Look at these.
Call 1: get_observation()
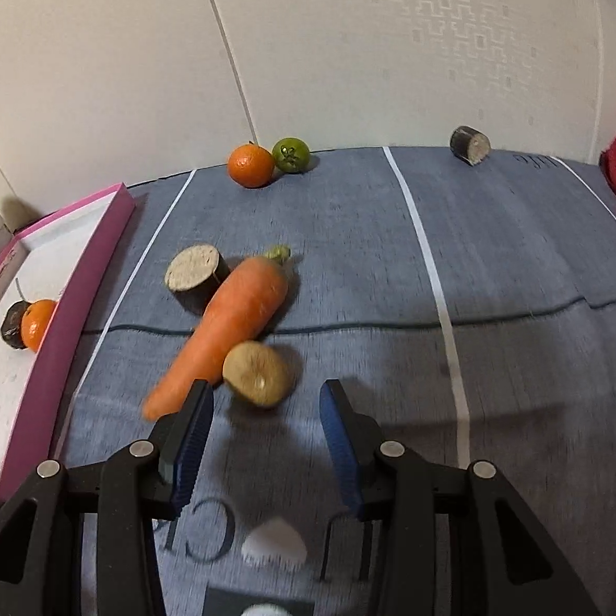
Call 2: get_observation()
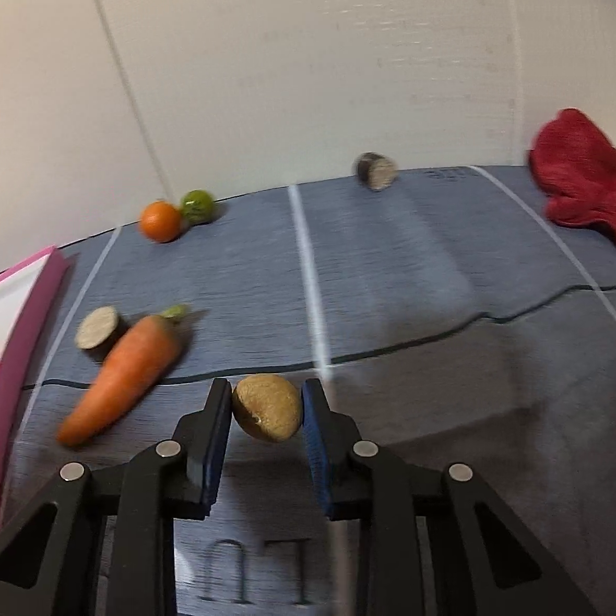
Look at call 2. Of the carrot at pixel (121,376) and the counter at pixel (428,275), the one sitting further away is the counter.
